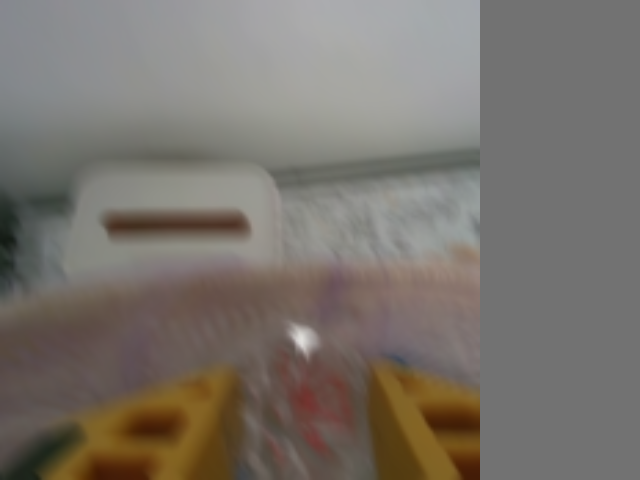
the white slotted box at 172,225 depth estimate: 366 millimeters
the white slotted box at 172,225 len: 189 millimeters
